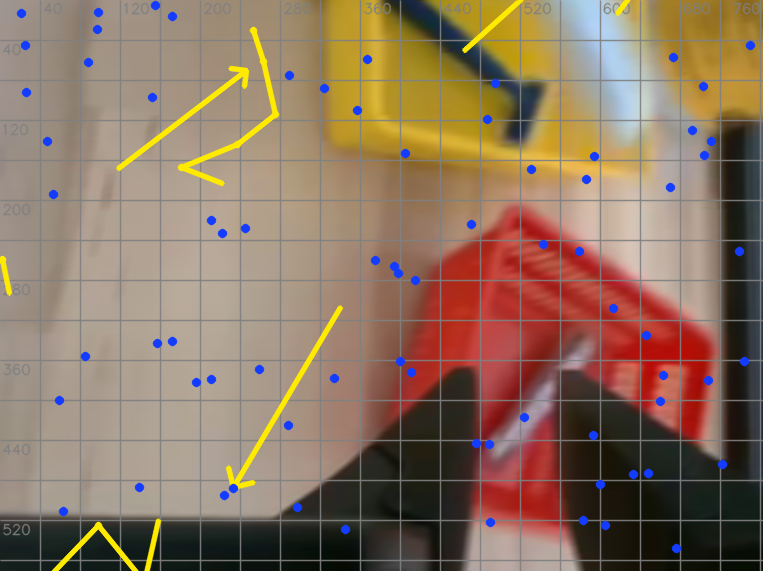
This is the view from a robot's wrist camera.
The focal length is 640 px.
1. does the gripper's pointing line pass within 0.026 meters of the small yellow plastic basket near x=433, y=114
No.
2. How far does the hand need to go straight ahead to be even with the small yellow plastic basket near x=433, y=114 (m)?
0.198 meters.
